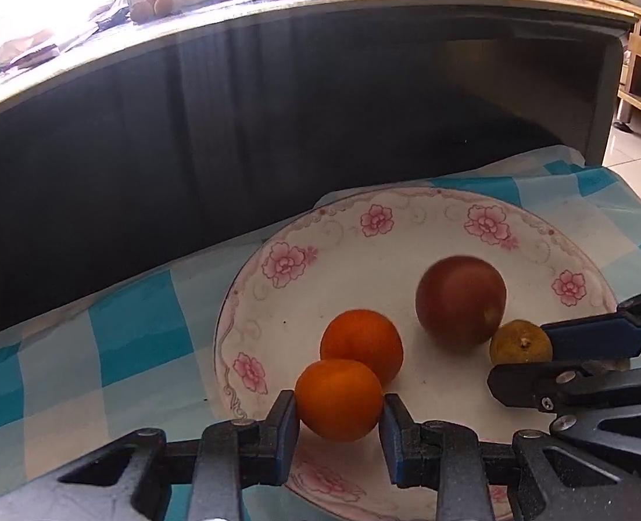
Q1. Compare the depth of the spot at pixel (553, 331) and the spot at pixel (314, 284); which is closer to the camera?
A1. the spot at pixel (553, 331)

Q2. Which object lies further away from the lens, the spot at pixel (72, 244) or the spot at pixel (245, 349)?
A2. the spot at pixel (72, 244)

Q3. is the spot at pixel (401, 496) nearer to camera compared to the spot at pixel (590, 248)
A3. yes

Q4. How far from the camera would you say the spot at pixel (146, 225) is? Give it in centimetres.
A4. 23.4 cm

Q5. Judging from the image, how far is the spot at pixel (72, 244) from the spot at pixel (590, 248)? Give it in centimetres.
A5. 31.3 cm

